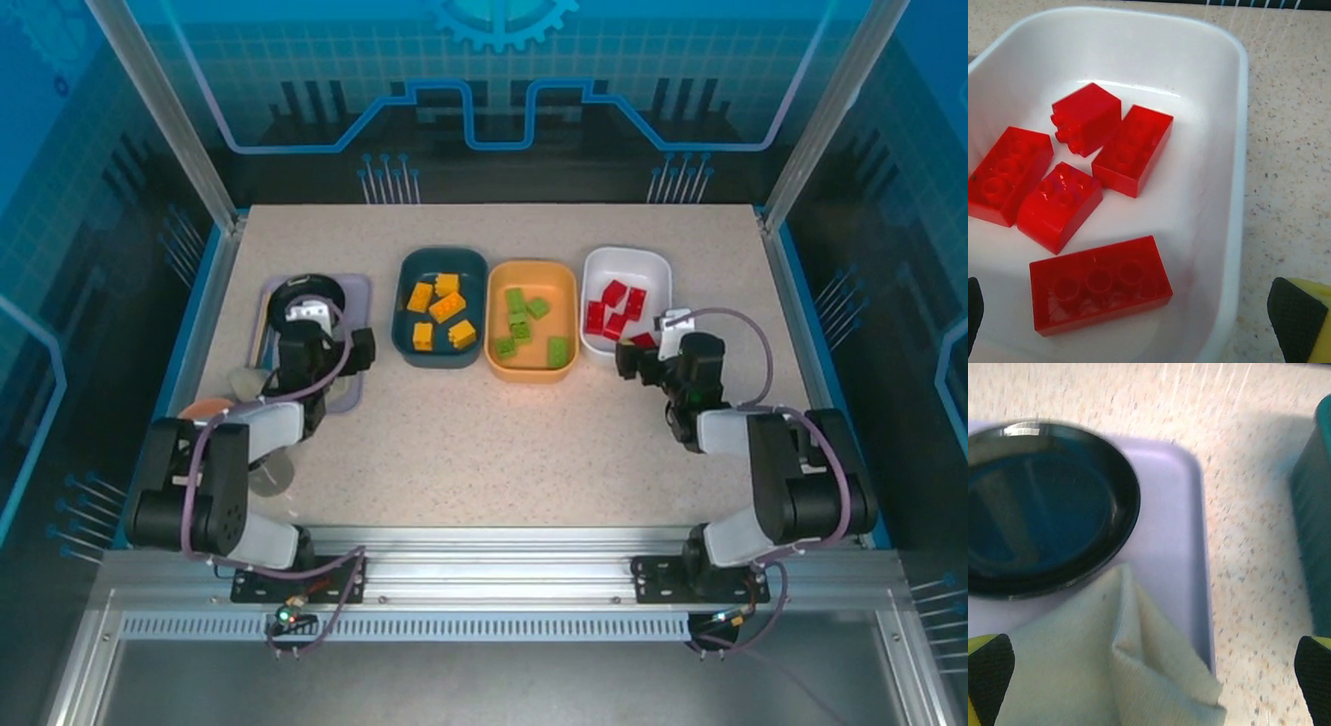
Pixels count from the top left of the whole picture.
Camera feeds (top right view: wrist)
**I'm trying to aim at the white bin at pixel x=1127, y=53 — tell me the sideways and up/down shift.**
It needs 0.003 metres to the right and 0.062 metres up.

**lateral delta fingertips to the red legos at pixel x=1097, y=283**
0.012 metres to the left.

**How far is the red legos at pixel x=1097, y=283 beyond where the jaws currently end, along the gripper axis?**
Around 0.036 metres forward.

